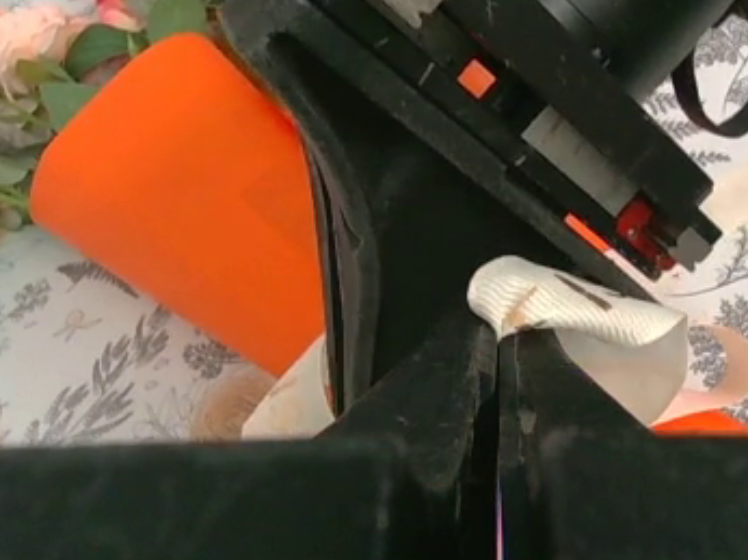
Input: How much approach distance remains between the fingertips and the paper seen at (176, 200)? Use millimetres. Digits only.
Output: 127
Input: To get my fingers lined up with the ribbon, which way and how far do I move sideways? Use millimetres.
Output: 10 to the right
Input: Which side of the fingers is the paper on, and how far over? Use millimetres.
Output: 127 to the left
